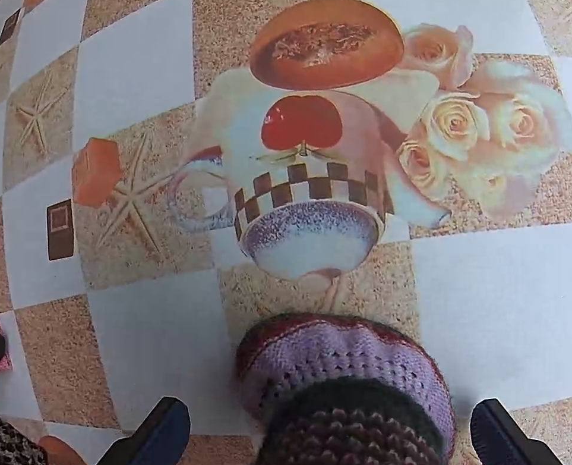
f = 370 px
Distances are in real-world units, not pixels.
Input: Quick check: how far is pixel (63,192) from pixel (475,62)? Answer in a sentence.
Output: Pixel (475,62) lies at a distance from pixel (63,192) of about 0.175 m.
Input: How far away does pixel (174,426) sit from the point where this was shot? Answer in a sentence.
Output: The camera's distance to pixel (174,426) comes out to 0.096 m.
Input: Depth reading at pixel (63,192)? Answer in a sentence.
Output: Along the camera's viewing axis, pixel (63,192) is 0.147 m out.
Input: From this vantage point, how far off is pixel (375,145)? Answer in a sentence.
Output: Seen from the camera, pixel (375,145) lies at a depth of 0.114 m.
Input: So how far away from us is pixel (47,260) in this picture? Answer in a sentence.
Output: The distance from the camera to pixel (47,260) is 0.150 m.
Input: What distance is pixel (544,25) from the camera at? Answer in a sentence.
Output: Pixel (544,25) is at a depth of 0.099 m.
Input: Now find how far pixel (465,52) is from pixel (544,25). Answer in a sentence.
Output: The direct distance between pixel (544,25) and pixel (465,52) works out to 0.040 m.
